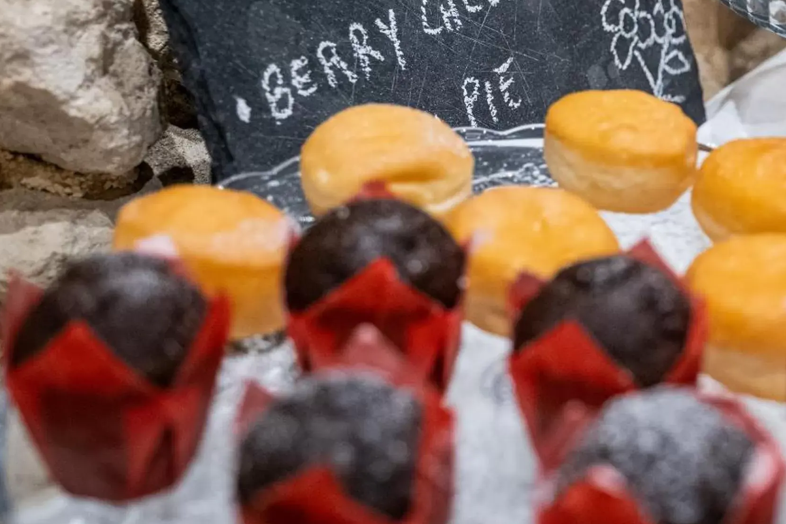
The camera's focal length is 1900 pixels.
By my estimate, the glazed doughnut at pixel (217,247) is 576mm from the camera.
Measured from the camera, the chocolate muffin at pixel (121,312) is 518mm away.
Looking through the camera, the spot at pixel (355,274) is about 547mm away.
The spot at pixel (579,124) is farther from the camera than the spot at pixel (247,285) by 90mm.
The camera sees the spot at pixel (638,186) at a depth of 663mm.
As the crow flies, the glazed doughnut at pixel (217,247) to the chocolate muffin at pixel (121,312) is 61mm.
The straight-line distance between the spot at pixel (355,274) and the spot at pixel (247,285) is 50mm.
